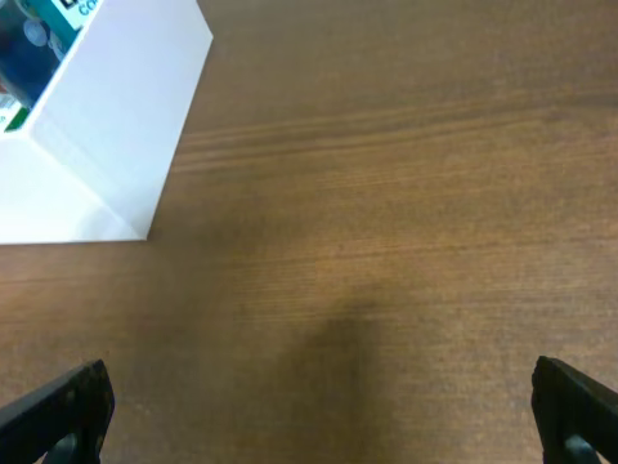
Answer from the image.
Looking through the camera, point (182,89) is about 292 mm away.
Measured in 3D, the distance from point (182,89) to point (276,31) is 91 mm.
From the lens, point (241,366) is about 196 mm away.
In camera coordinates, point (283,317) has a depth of 203 mm.
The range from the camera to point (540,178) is 207 mm.
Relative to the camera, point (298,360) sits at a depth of 191 mm.
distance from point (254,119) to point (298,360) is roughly 164 mm
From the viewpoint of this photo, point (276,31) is 325 mm away.
